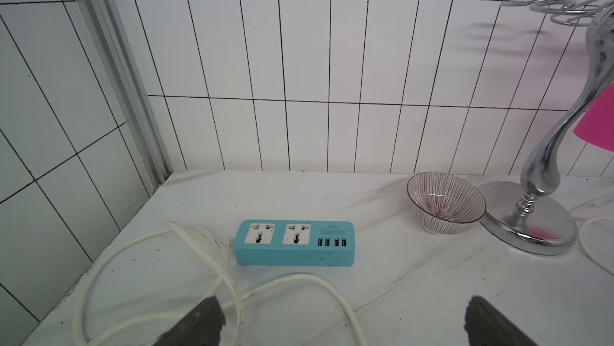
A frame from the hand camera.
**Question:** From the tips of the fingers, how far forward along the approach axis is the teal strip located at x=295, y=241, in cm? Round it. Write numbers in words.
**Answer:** Nineteen centimetres

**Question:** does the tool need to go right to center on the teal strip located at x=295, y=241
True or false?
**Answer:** False

